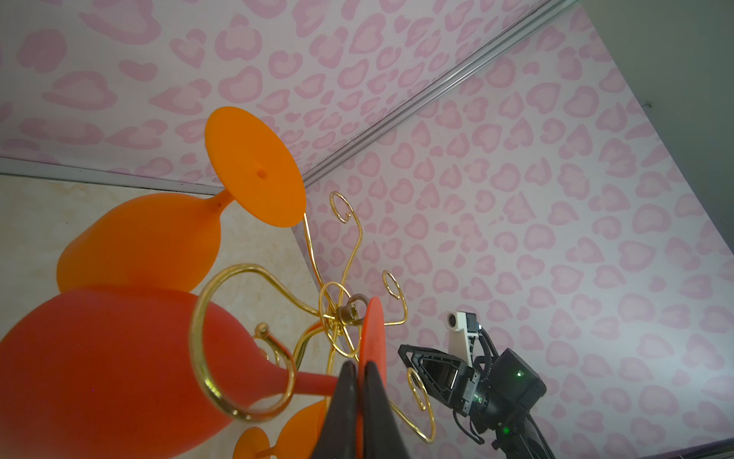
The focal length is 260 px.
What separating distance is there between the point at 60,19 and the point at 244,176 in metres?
0.296

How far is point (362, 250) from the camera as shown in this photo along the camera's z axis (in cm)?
82.2

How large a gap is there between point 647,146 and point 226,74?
903 millimetres

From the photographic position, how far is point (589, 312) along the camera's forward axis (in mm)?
648

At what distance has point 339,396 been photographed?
7.5 cm

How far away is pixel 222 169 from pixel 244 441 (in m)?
0.461

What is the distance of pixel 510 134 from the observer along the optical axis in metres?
0.681

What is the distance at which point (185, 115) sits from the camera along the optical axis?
413mm

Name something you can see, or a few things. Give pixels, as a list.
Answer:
- orange wine glass (254, 166)
- red wine glass (99, 358)

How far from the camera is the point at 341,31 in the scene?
423 mm

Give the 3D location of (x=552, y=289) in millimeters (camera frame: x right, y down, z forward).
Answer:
(512, 146, 671)

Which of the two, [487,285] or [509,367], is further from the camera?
[487,285]

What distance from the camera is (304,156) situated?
0.728m

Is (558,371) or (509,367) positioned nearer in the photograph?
(509,367)

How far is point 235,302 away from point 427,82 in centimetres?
68.5

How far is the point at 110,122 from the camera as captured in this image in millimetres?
361

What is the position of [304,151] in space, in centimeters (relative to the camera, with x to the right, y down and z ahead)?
(-14.4, -19.9, 70.2)

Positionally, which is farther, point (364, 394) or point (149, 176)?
point (149, 176)
